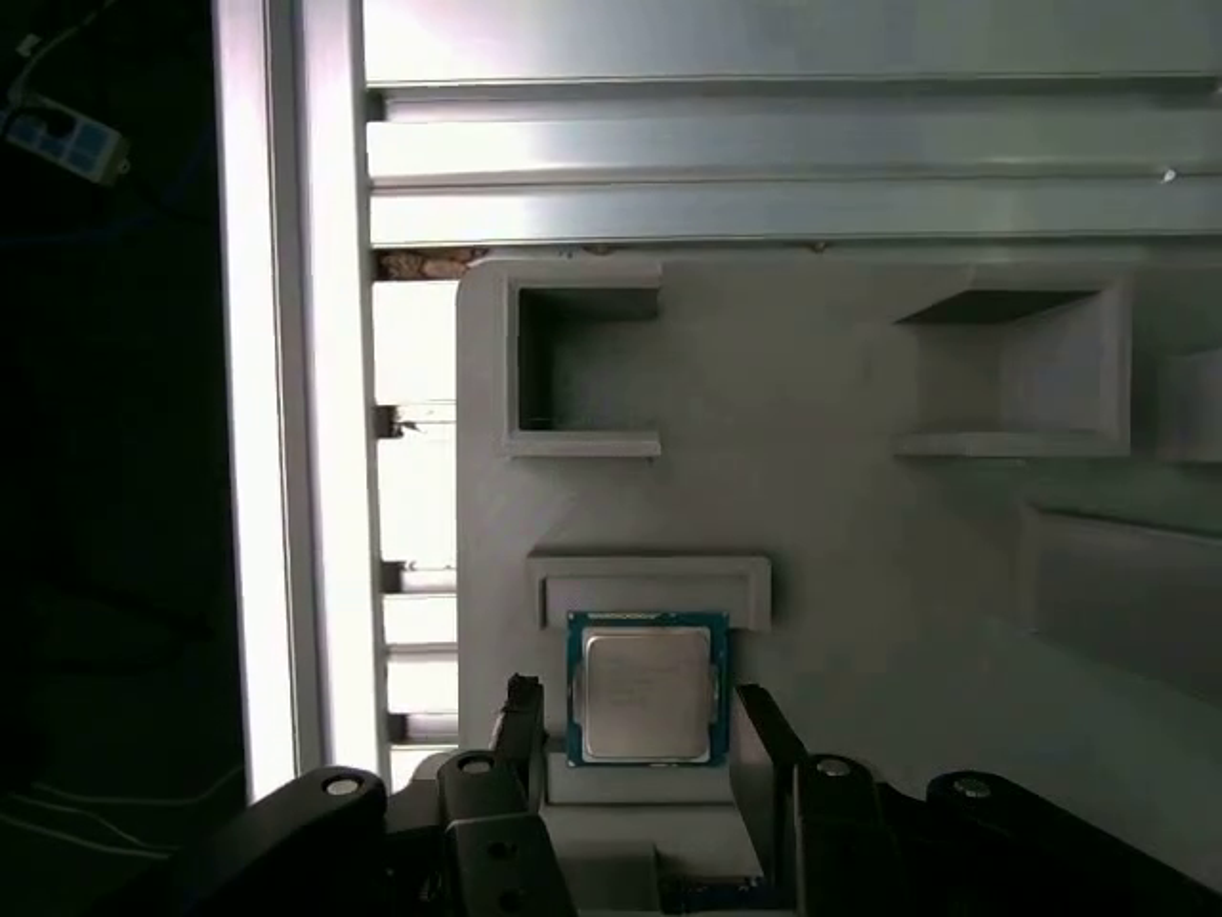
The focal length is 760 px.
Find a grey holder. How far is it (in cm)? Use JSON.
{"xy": [652, 583], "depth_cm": 17.9}
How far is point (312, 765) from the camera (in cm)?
19.8
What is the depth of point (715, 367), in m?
0.186
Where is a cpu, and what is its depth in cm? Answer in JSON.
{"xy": [648, 694], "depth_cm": 17.6}
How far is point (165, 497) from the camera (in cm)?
101.9
